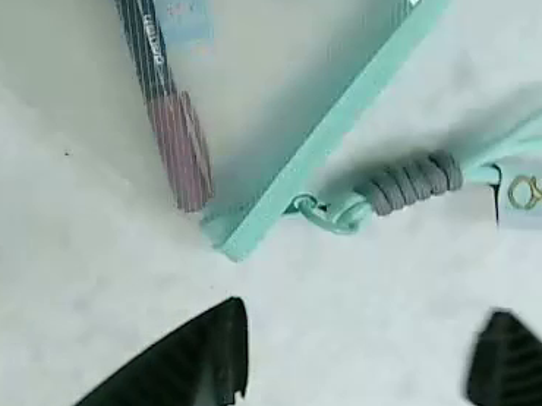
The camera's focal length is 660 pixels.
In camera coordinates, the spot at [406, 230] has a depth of 11 inches.
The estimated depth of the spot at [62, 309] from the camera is 10 inches.
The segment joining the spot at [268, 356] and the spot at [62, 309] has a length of 4 inches.
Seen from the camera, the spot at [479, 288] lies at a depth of 12 inches.
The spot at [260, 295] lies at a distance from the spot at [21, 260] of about 4 inches.
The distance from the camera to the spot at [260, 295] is 11 inches.
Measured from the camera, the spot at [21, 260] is 10 inches away.
